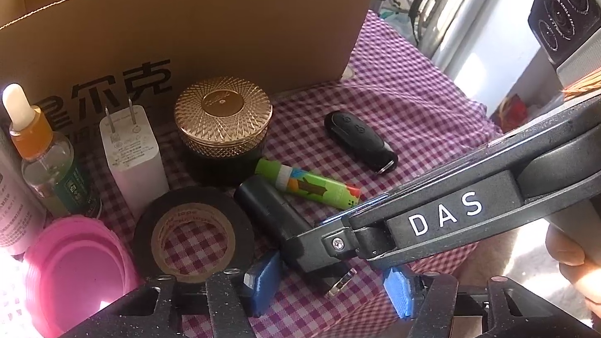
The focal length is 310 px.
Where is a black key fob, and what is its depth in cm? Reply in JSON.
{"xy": [348, 130], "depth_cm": 20.9}
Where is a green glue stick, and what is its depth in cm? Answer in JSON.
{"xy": [289, 179], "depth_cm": 17.3}
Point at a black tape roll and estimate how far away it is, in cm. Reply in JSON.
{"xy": [206, 205], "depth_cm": 15.0}
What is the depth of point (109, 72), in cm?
12.9
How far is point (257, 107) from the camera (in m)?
0.159
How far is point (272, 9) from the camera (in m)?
0.159
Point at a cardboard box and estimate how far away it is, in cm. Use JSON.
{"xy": [141, 13], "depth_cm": 11.4}
